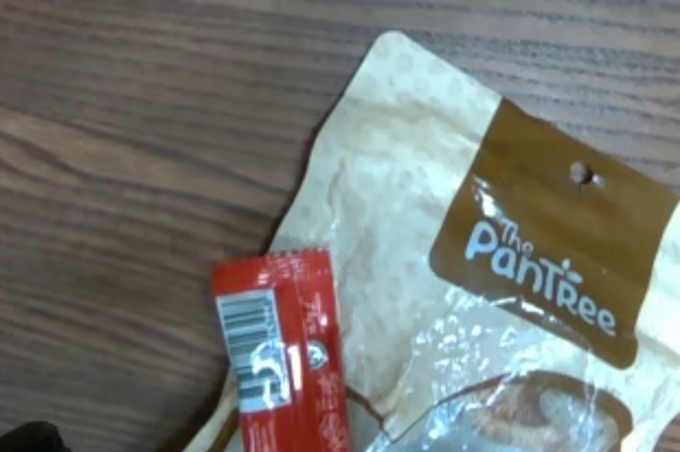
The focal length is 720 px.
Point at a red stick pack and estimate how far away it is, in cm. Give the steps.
Location: (275, 290)
Opposite edges: (245, 439), (347, 426)
Size in the image = √((347 − 245)² + (439 − 426)²) = 103 px
Physical size ≈ 2.8 cm
Distance = focal length × physical size / size in the image = 720 × 2.8 / 103 = 19.6 cm
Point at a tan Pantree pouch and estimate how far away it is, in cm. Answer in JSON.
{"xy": [553, 295], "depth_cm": 20.7}
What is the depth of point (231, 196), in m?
0.218
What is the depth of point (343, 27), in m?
0.222
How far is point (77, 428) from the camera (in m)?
0.215
